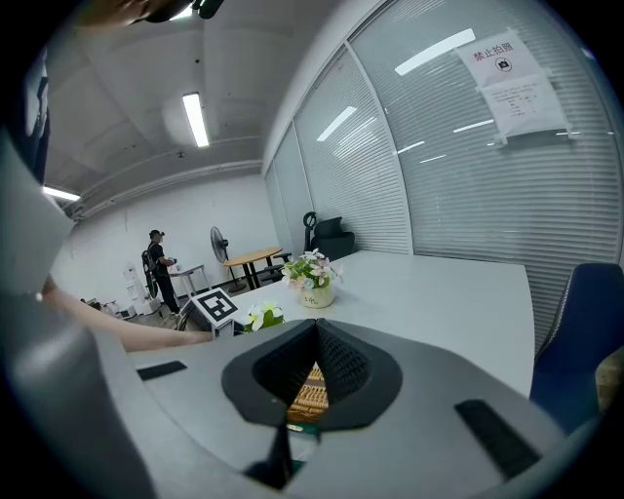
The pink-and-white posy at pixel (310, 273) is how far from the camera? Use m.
It's roughly 0.463 metres from the lens.

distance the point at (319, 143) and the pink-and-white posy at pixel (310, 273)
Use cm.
approx 131.9 centimetres

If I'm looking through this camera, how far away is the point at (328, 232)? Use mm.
I'd say 1271 millimetres.

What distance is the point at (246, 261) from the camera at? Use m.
Maybe 1.886 metres.

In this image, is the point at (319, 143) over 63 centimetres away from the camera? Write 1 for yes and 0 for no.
1

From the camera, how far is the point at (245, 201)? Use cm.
Roughly 328.9 centimetres from the viewpoint.

